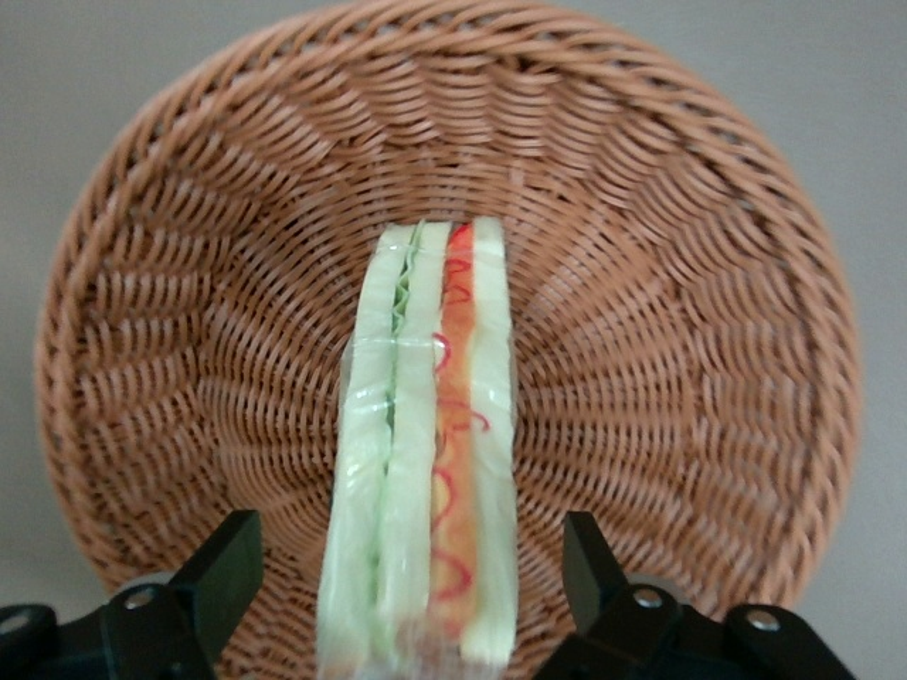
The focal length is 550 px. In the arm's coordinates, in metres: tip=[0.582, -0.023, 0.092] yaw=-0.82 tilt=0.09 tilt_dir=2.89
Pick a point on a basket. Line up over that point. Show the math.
Basket: pixel (688, 371)
Going straight down, the gripper lands at: (416, 523)
Error right in the image ≈ 0.103 m
Error up in the image ≈ 0.026 m
Image right, in the arm's axes = (cos(yaw), sin(yaw)) = (cos(-0.82), sin(-0.82)) = (0.682, -0.731)
Image up, in the arm's axes = (-sin(yaw), cos(yaw)) = (0.731, 0.682)
Move = error right · image right + error up · image up = 0.103 · (0.682, -0.731) + 0.026 · (0.731, 0.682) = (0.089, -0.058) m
Target = tip + move = (0.582, -0.023) + (0.089, -0.058) = (0.671, -0.081) m
Length of the move = √(0.089² + (-0.058)²) = 0.106 m
Already lined up (within 0.02 m)? 0.106 ≥ 0.02, so no
